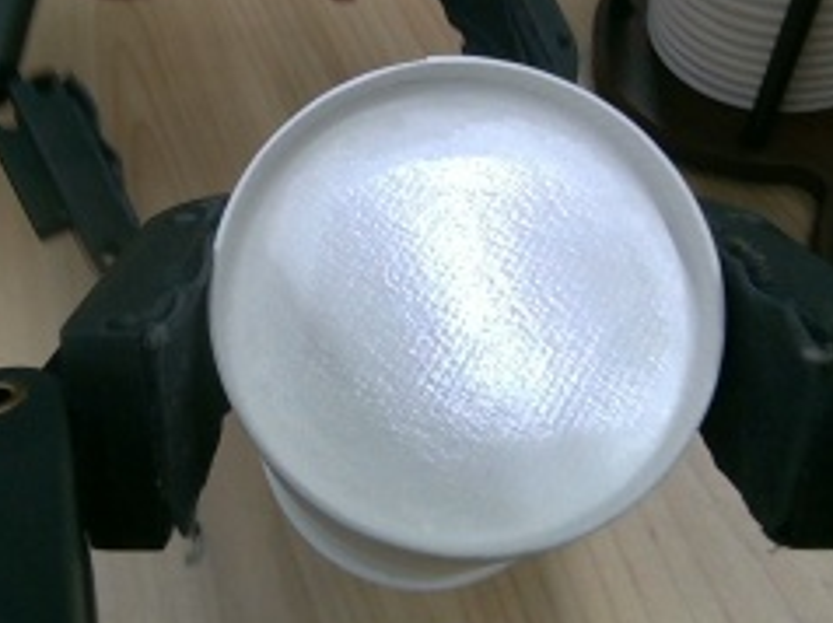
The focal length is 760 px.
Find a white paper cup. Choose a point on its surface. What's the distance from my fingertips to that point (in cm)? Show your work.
Where the fingertips would meet: at (447, 254), depth ≈ 11.2 cm
White paper cup: at (467, 292), depth ≈ 7.3 cm
Forward = object depth - fingertip depth = 7.3 - 11.2 = -3.9 cm
Right of the fingertips ≈ -0.1 cm
Down from the fingertips ≈ 0.1 cm
Distance = sqrt(forward^2 + right^2 + down^2) = sqrt((-3.9)^2 + (-0.1)^2 + 0.1^2) = 3.9 cm
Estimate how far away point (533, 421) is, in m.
0.069
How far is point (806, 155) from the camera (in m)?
0.212
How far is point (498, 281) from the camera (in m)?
0.073
